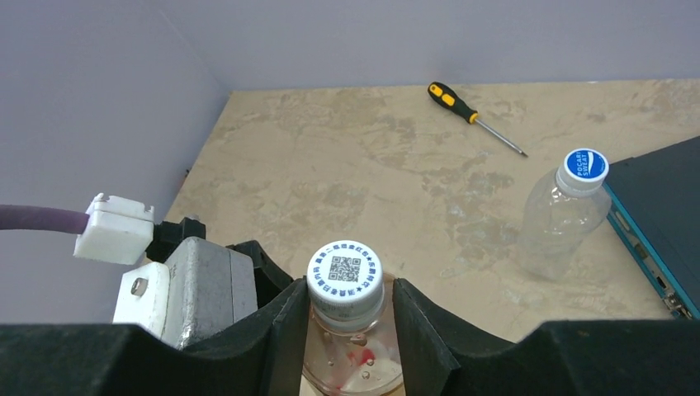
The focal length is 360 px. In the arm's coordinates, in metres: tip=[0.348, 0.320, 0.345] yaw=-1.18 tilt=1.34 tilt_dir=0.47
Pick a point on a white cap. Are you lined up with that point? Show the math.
White cap: at (343, 272)
Going straight down, the gripper lands at: (350, 290)
Gap right in the picture ≈ 0.003 m
Gap up in the picture ≈ 0.001 m
Picture right, in the arm's axes = (cos(yaw), sin(yaw)) = (cos(-1.18), sin(-1.18)) = (0.381, -0.925)
Picture up, in the arm's axes = (-sin(yaw), cos(yaw)) = (0.925, 0.381)
Move = gap right × picture right + gap up × picture up = 0.003 × (0.381, -0.925) + 0.001 × (0.925, 0.381) = (0.002, -0.002) m
New position = tip + move = (0.348, 0.320) + (0.002, -0.002) = (0.350, 0.318) m
Length of the move = √(0.002² + (-0.002)²) = 0.003 m
Lined up (within 0.02 m)? 0.003 < 0.02, so yes
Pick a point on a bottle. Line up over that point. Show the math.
Bottle: at (567, 206)
Going straight down, the gripper lands at: (350, 290)
Gap right in the picture ≈ 0.131 m
Gap up in the picture ≈ 0.104 m
Picture right, in the arm's axes = (cos(yaw), sin(yaw)) = (cos(-1.18), sin(-1.18)) = (0.381, -0.925)
Picture up, in the arm's axes = (-sin(yaw), cos(yaw)) = (0.925, 0.381)
Move = gap right × picture right + gap up × picture up = 0.131 × (0.381, -0.925) + 0.104 × (0.925, 0.381) = (0.146, -0.082) m
New position = tip + move = (0.348, 0.320) + (0.146, -0.082) = (0.494, 0.238) m
Length of the move = √(0.146² + (-0.082)²) = 0.167 m
Already lined up (within 0.02 m)? 0.167 ≥ 0.02, so no
